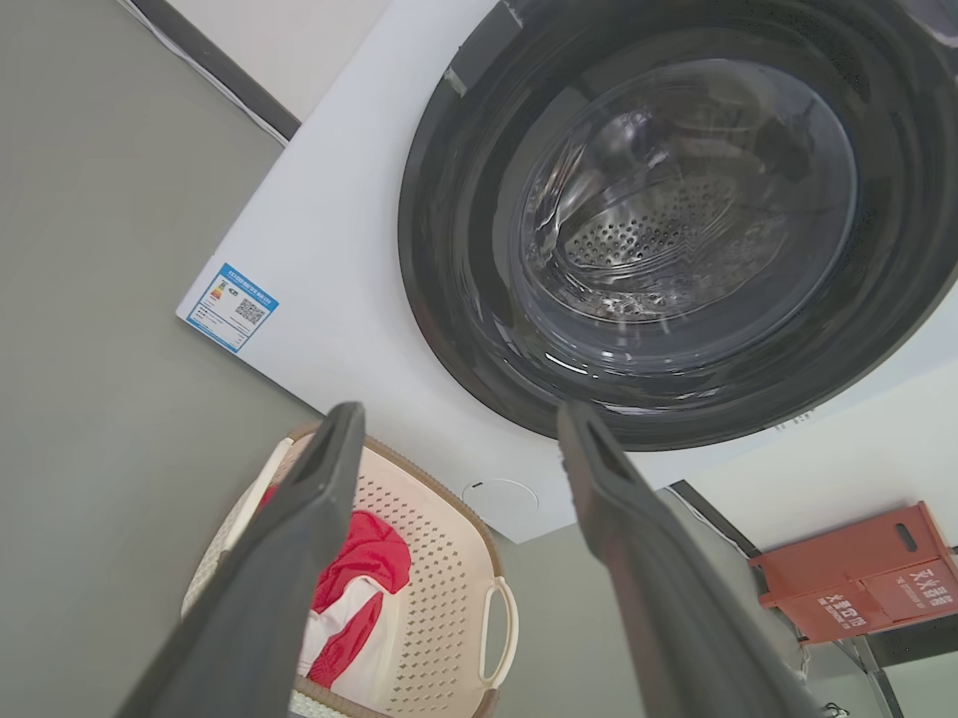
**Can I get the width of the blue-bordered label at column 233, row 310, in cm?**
around 6.9 cm

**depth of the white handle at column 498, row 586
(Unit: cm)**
around 53.4 cm

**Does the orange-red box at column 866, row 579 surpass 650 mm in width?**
no

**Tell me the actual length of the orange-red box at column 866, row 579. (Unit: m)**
around 0.441 m

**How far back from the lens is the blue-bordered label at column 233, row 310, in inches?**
around 22.0 in

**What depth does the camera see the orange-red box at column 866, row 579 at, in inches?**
around 49.0 in

